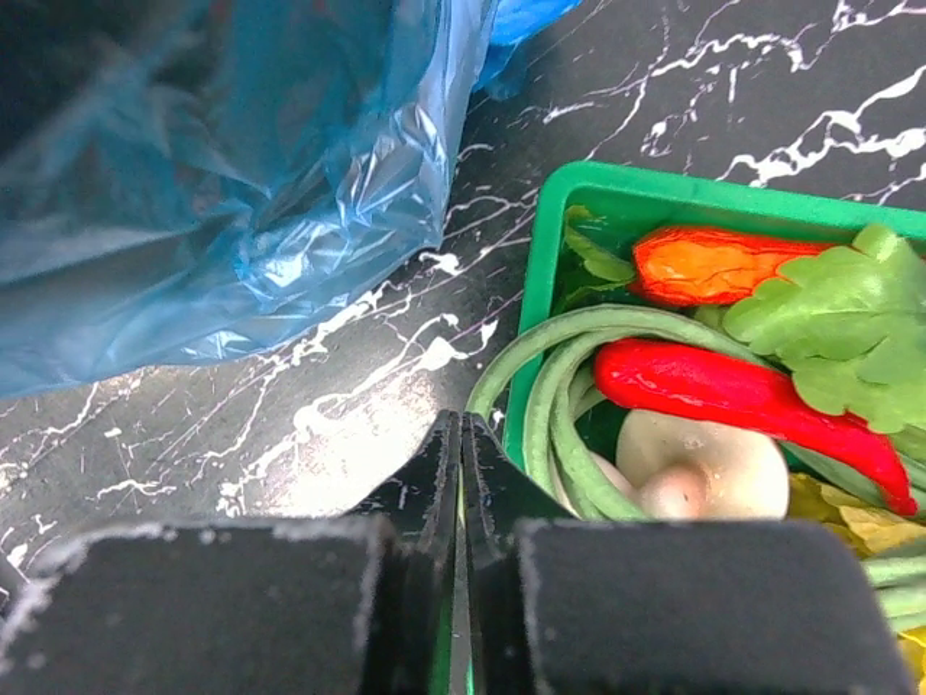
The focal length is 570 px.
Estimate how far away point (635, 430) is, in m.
0.278
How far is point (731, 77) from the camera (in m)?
0.295
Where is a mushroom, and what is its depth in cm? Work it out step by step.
Position in the image: (692, 469)
Endpoints: (616, 457), (787, 488)
Span in the image = sqrt((787 - 616)^2 + (488 - 457)^2) = 174 px
Actual span ≈ 7.6 cm
Distance from the camera = focal length * actual span / span in the image = 570 * 7.6 / 174 = 24.9 cm
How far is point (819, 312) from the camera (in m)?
0.246
